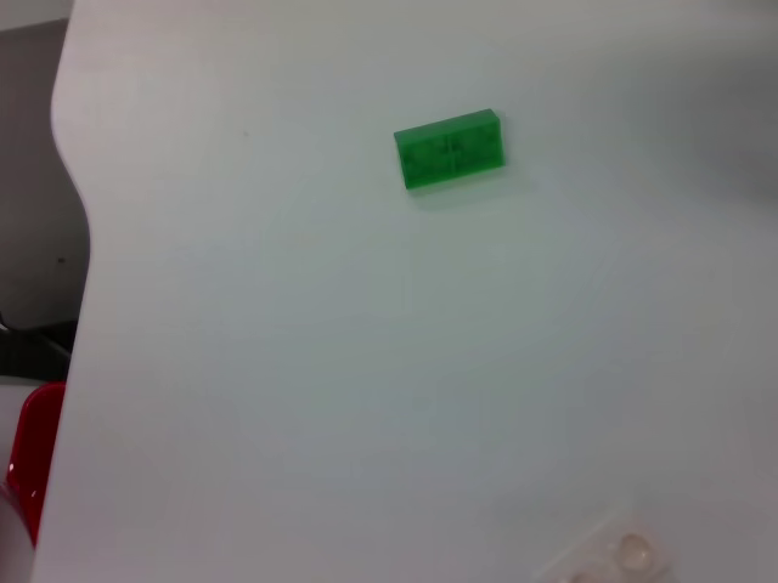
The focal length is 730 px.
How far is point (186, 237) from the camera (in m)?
0.229
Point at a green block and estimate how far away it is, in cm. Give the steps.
Location: (457, 146)
Opposite edges: (400, 161), (500, 136)
Size in pixels = sqrt((500 - 400)^2 + (161 - 136)^2) = 103 px
True size: about 3.1 cm
Distance from the camera = focal length * true size / size in pixels = 730 * 3.1 / 103 = 22.0 cm
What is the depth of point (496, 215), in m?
0.223
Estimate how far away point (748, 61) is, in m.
0.236
